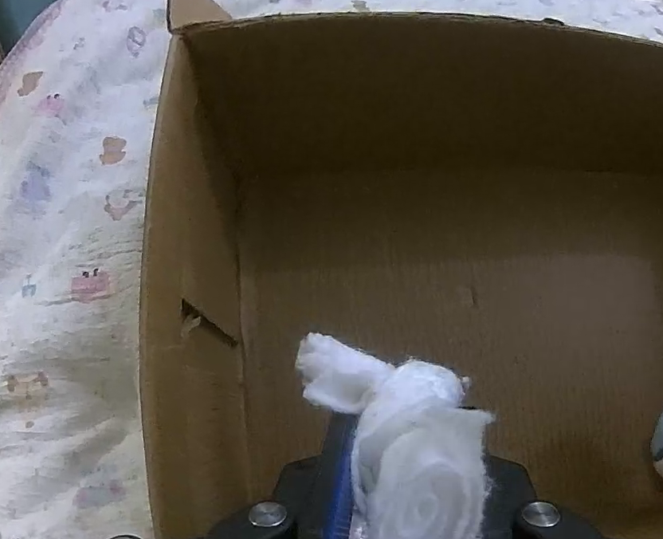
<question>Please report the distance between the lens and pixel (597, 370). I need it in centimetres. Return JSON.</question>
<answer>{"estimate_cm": 20.4}</answer>
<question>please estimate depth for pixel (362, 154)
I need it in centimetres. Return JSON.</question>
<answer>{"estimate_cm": 21.9}</answer>
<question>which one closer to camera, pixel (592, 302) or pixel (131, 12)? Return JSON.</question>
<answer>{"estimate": "pixel (592, 302)"}</answer>
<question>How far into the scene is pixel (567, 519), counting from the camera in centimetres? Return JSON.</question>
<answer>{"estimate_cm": 6.9}</answer>
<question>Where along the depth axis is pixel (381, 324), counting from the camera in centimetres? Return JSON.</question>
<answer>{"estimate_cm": 21.5}</answer>
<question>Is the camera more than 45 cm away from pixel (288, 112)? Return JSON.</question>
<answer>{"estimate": false}</answer>
